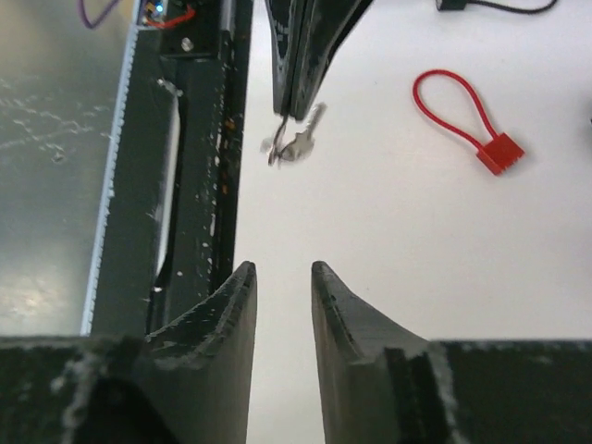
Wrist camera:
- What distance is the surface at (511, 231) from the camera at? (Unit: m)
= 0.399
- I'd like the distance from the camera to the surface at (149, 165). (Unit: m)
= 0.439
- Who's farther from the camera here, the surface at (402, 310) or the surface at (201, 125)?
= surface at (201, 125)
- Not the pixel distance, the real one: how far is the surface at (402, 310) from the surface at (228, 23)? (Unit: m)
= 0.398
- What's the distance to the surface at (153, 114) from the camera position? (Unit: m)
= 0.457
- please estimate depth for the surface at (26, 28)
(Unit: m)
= 0.508
